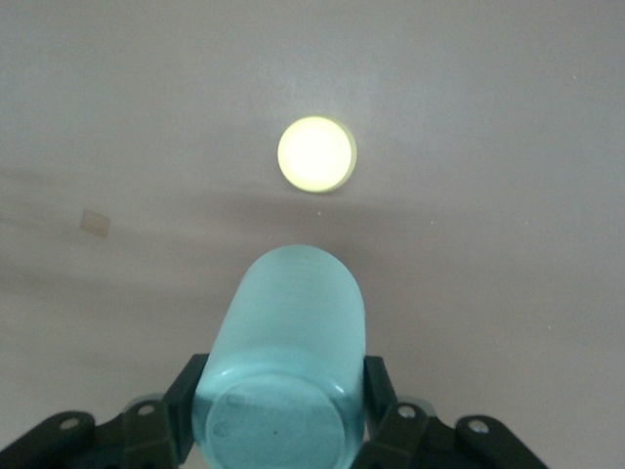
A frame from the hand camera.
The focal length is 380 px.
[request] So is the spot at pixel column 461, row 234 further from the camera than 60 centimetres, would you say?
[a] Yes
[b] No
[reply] b
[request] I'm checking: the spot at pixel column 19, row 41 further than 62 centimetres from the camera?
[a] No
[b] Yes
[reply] a
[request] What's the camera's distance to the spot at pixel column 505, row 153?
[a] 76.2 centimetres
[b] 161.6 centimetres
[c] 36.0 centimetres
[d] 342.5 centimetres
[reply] c
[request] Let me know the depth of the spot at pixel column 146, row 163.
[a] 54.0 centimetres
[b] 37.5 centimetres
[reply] b
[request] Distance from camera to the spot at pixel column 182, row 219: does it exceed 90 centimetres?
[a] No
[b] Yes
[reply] a
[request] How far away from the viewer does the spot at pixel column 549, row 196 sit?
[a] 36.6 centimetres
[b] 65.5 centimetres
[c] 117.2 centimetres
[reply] a
